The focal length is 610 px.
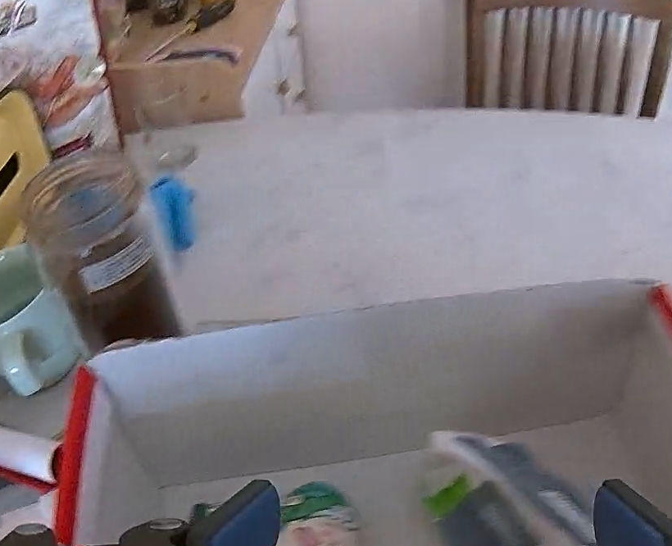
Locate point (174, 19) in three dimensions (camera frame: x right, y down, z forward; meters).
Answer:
(-0.272, -0.413, 0.922)

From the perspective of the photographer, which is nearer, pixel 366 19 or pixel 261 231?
pixel 261 231

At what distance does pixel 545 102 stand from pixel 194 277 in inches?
39.52

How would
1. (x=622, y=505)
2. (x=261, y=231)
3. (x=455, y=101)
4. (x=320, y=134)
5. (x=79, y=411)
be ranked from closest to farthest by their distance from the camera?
1. (x=622, y=505)
2. (x=79, y=411)
3. (x=261, y=231)
4. (x=320, y=134)
5. (x=455, y=101)

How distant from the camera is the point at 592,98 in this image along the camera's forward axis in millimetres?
1204

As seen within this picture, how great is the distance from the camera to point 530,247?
18.25 inches

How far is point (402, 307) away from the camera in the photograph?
27.3cm

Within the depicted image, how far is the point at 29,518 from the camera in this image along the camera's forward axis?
1.054 feet

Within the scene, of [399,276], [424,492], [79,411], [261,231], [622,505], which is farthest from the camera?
[261,231]

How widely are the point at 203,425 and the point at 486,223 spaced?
0.956 ft

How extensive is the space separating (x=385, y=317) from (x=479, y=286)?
0.18 m

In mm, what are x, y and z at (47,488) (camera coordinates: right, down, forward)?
(-182, 124, 332)

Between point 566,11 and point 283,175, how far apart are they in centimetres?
85.2

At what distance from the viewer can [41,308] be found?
35.9 centimetres

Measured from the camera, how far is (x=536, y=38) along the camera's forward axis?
1.14 m

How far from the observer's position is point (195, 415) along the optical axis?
0.30m

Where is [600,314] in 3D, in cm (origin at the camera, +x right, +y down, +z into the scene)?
(12.8, 1.9, 28.0)

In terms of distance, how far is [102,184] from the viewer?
0.26 metres

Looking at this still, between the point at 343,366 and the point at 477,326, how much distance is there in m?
0.07

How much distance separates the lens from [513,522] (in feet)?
0.84

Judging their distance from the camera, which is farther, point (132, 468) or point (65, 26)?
point (65, 26)

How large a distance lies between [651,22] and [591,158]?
2.481 feet

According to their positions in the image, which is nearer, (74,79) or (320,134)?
(74,79)
